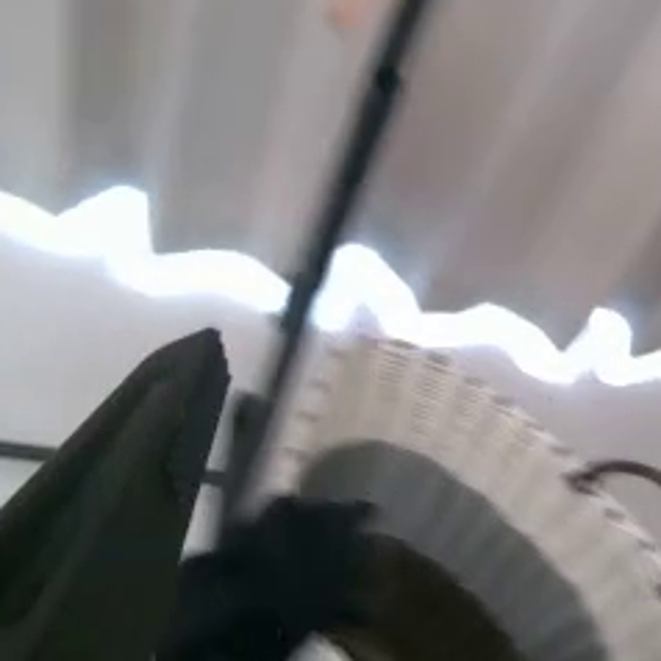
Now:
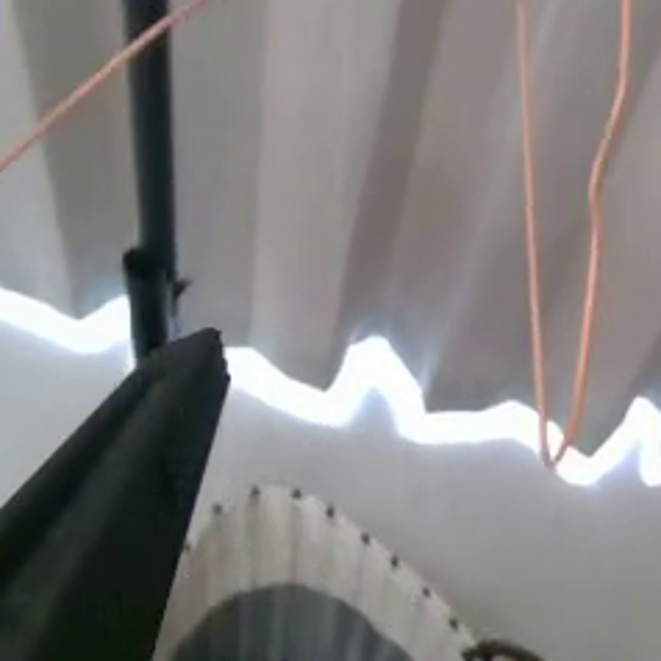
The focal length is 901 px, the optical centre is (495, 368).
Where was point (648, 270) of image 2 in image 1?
[641, 176]
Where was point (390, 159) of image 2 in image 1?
[425, 57]
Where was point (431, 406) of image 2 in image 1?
[425, 307]
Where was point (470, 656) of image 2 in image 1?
[574, 478]
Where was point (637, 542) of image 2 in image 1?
[605, 436]
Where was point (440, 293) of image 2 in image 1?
[445, 195]
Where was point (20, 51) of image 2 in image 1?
out of view
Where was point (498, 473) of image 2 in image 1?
[480, 374]
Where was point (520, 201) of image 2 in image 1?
[541, 103]
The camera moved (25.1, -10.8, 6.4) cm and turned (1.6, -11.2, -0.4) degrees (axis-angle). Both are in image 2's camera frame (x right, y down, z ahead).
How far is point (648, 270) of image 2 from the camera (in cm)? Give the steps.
Match in image 1: (641, 176)
Lens distortion: small
Corrected for the turn = (641, 176) rotated by (-1.6, 11.2, 0.4) degrees = (830, 194)
Disparity in x = 830 - 648 = 182 px
Pixels from centre = 830 - 495 = 335 px
Depth = (focal length * move right - pixels from centre * move ahead) / disparity = (901 * 25.1 - 335 * 6.4) / 182 = (22615.1 - 2144) / 182 = 20471.1 / 182 = 112.5 cm
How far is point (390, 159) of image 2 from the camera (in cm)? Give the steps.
Match in image 1: (425, 57)
Lens distortion: small
Corrected for the turn = (425, 57) rotated by (-1.6, 11.2, 0.4) degrees = (604, 84)
Disparity in x = 604 - 390 = 214 px
Pixels from centre = 604 - 495 = 109 px
Depth = (focal length * move right - pixels from centre * move ahead) / disparity = (901 * 25.1 - 109 * 6.4) / 214 = (22615.1 - 697.6) / 214 = 21917.5 / 214 = 102.4 cm
